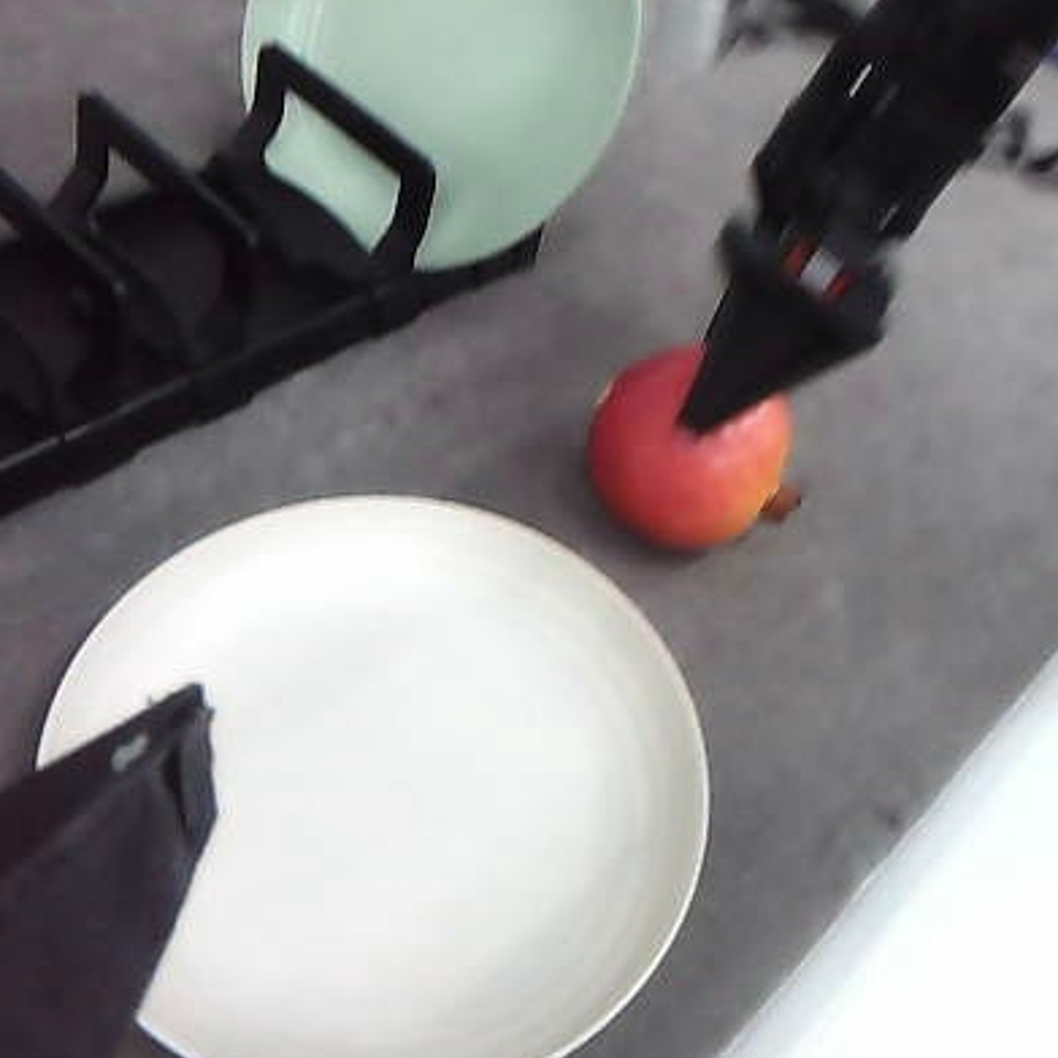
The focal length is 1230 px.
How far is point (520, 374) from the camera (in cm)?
55.8
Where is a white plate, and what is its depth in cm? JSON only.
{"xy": [450, 869], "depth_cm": 38.6}
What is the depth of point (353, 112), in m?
0.530
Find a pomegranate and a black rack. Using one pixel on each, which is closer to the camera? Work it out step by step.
Pomegranate: pixel (691, 491), depth: about 47.6 cm
Black rack: pixel (120, 323), depth: about 43.2 cm
Comparison: 43.2 < 47.6
Closer: black rack
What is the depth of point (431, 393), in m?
0.534
